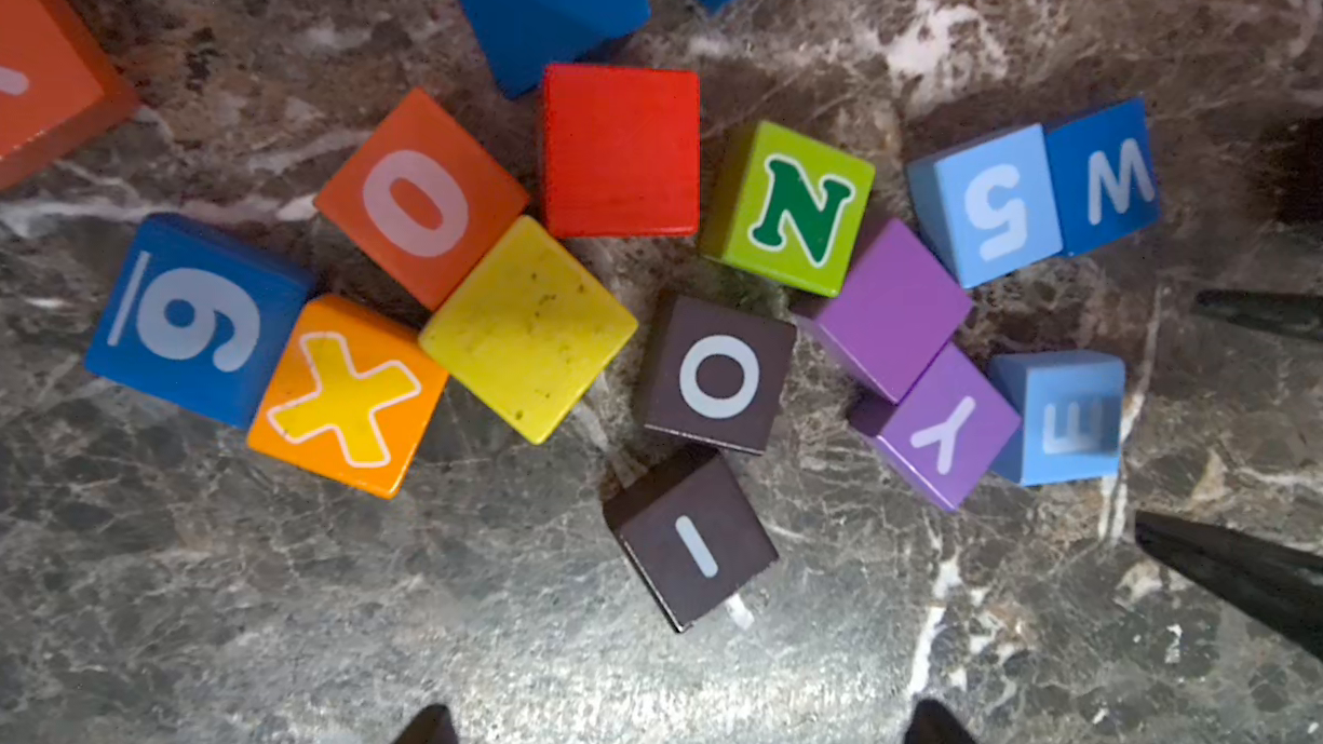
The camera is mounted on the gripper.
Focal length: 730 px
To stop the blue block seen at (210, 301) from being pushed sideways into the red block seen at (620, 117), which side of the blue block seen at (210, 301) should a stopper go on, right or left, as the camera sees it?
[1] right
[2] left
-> 1
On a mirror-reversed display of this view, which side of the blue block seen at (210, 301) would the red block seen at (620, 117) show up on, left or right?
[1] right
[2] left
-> 2
